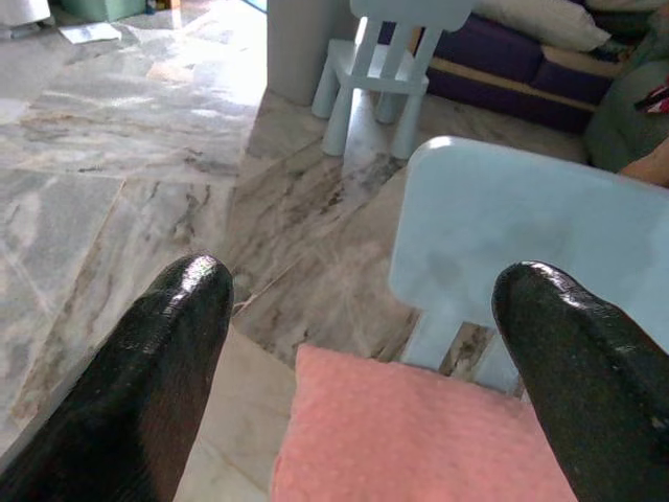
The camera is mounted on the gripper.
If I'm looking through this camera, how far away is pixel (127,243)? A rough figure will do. Roughly 1.01 metres from the viewpoint.
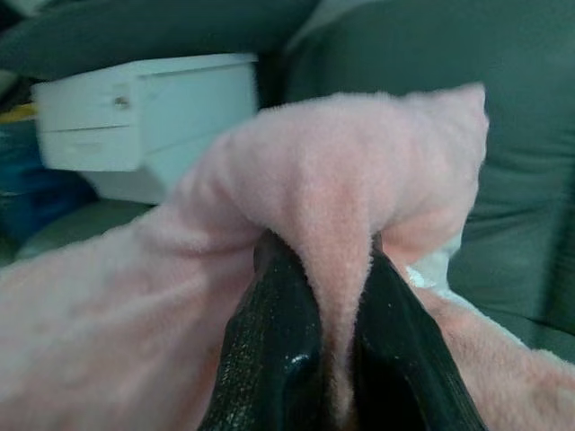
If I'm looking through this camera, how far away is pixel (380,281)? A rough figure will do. Roughly 0.07 metres from the viewpoint.
